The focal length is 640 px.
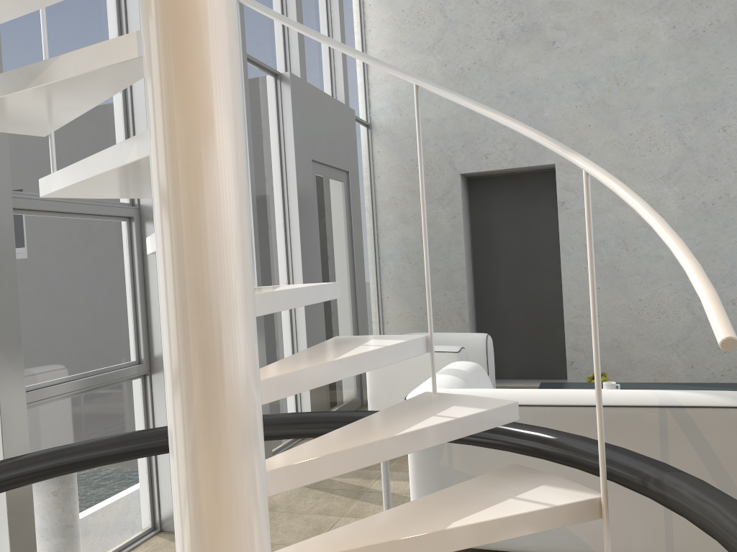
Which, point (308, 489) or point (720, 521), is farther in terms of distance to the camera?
point (308, 489)

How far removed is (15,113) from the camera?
1.79m

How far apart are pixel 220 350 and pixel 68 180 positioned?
94 cm

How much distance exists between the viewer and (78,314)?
2.78 metres

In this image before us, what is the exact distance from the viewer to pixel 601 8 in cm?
580

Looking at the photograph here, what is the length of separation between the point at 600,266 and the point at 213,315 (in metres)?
5.21

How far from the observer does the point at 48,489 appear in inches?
102

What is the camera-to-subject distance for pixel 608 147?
5.82 metres

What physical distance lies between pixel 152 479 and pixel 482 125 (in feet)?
14.7

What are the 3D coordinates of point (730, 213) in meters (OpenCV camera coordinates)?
(3.12, -0.54, 5.51)

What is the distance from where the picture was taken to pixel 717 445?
89.0 inches

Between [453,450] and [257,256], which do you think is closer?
[453,450]

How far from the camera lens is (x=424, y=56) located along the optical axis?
635cm

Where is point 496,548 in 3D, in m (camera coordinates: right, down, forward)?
(0.51, 1.08, 2.53)

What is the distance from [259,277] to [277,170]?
0.96 meters

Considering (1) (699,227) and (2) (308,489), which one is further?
(1) (699,227)

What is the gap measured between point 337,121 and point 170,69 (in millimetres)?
4318

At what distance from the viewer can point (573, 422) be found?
2419mm

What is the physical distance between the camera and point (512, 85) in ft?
19.9

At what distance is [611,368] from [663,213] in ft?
4.85

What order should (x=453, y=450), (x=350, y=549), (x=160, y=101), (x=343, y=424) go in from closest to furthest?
(x=160, y=101)
(x=350, y=549)
(x=343, y=424)
(x=453, y=450)

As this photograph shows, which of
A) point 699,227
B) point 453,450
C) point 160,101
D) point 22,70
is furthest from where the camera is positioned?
point 699,227

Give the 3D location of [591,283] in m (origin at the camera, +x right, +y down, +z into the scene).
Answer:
(0.59, 0.02, 1.67)
